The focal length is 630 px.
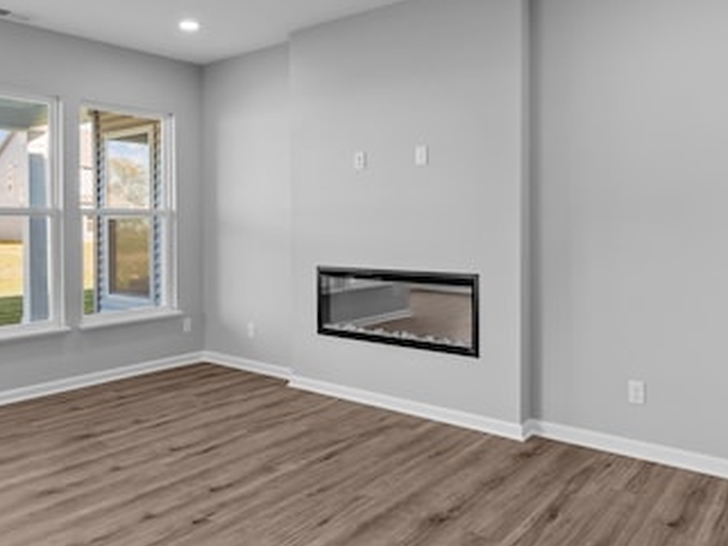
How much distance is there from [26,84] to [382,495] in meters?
3.86

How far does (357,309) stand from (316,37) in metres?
2.10

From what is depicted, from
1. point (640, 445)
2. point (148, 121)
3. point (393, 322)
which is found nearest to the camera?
point (640, 445)

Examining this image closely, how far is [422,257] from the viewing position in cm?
427

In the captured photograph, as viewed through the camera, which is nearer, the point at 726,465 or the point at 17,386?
the point at 726,465

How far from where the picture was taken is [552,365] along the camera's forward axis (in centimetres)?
392

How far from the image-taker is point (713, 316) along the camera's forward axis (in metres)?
3.38

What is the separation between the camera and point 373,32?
4370 millimetres

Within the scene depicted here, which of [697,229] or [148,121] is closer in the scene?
[697,229]

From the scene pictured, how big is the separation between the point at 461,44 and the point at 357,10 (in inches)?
35.4

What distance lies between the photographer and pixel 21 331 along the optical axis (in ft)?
15.0

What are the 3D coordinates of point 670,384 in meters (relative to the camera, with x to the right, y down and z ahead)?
(1.61, 0.57, 3.53)

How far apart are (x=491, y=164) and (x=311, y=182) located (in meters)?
1.52

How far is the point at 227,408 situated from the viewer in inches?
175

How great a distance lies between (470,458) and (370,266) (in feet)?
4.99

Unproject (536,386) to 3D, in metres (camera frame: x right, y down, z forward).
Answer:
(1.03, 0.67, 3.99)

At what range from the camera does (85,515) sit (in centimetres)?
282

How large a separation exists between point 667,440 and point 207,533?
2437 mm

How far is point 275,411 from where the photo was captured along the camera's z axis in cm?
442

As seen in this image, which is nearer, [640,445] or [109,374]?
[640,445]

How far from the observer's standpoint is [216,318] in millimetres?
5886

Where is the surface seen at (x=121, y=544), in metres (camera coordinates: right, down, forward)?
(-0.99, 1.09, 2.58)

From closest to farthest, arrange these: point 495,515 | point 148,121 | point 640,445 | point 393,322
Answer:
1. point 495,515
2. point 640,445
3. point 393,322
4. point 148,121
